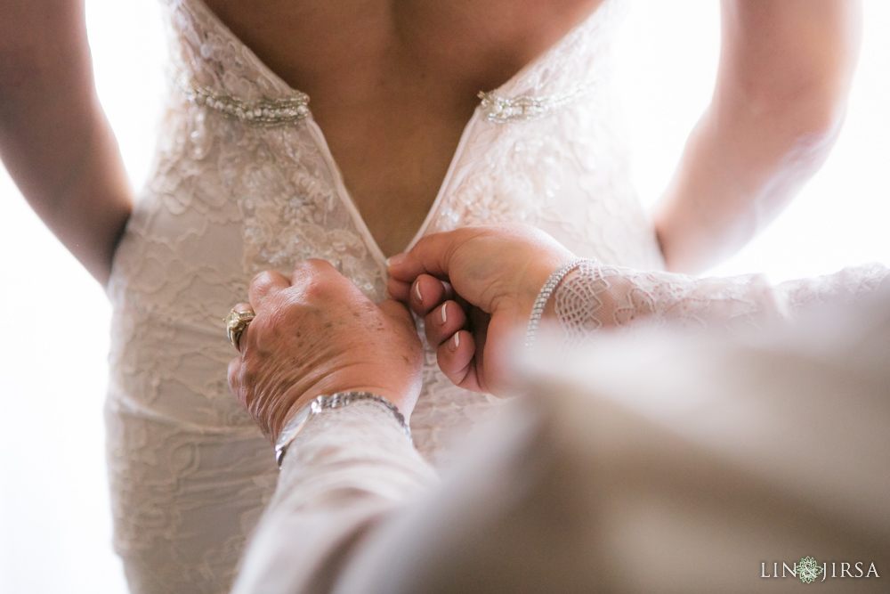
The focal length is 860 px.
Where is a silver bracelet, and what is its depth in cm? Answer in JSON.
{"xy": [328, 404], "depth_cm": 41.7}
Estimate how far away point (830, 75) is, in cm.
54.5
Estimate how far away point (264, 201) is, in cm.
52.4
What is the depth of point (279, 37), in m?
0.50
